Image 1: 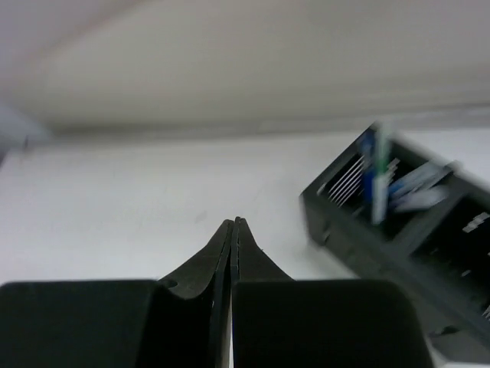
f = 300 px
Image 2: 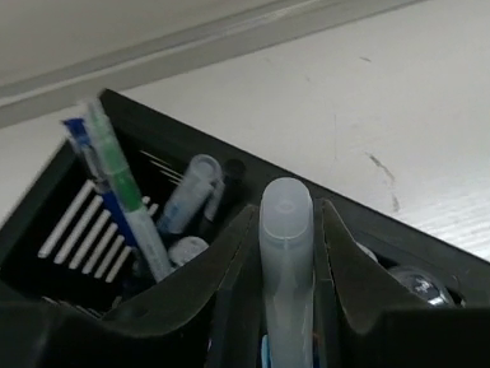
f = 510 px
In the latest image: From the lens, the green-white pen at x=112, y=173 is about 21.7 centimeters away.
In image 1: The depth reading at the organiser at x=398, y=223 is 26.6 centimeters.
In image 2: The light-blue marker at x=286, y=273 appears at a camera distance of 12.3 centimeters.
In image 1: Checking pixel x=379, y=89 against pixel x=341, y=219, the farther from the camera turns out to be pixel x=379, y=89.
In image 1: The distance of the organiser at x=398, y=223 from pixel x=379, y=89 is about 25.6 centimeters.
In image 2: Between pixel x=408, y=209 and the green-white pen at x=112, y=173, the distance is 18.9 centimeters.
